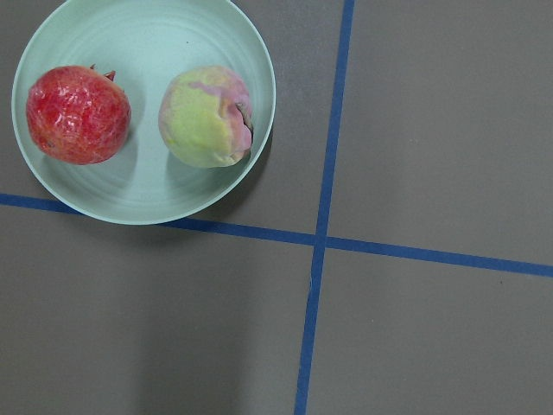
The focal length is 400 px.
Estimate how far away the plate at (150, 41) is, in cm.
34.5
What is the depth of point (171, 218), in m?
0.335
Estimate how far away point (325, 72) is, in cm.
38.1
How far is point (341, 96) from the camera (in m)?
0.378
